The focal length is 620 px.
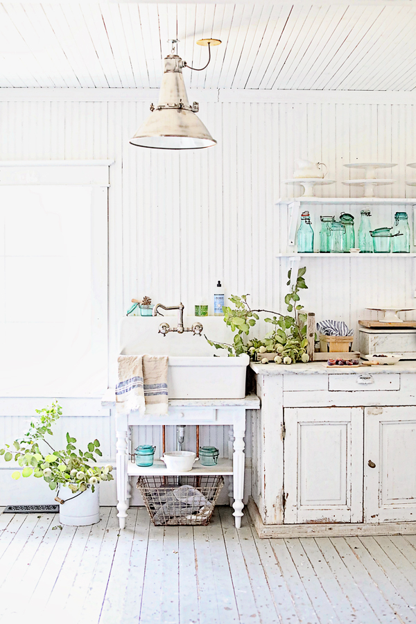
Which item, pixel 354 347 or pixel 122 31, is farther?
pixel 354 347

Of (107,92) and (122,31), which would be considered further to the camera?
(107,92)

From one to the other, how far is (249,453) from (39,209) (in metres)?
2.06

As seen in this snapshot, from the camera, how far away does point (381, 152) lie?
404 centimetres

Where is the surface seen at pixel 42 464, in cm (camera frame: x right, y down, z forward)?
(-94, 87, 354)

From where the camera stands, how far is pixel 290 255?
3.84 meters

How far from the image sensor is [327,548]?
3.29m

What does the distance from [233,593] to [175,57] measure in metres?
2.35

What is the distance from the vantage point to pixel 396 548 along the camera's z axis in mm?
3277

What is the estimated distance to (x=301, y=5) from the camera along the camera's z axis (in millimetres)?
2590

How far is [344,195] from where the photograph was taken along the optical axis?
4016 millimetres

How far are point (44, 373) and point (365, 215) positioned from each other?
2.27 meters

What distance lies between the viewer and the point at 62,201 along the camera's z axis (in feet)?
13.0

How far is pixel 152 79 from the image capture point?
3736 mm

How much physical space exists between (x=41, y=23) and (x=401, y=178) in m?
2.38

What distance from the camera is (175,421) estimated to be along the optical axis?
352 cm

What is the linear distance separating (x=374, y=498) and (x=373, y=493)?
0.09 feet

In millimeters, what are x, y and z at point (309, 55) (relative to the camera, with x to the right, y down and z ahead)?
(542, -1370, 3332)

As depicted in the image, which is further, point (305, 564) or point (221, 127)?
point (221, 127)

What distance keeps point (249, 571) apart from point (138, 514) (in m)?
0.99

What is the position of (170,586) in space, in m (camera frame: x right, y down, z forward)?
(-0.17, 1.26, 2.85)
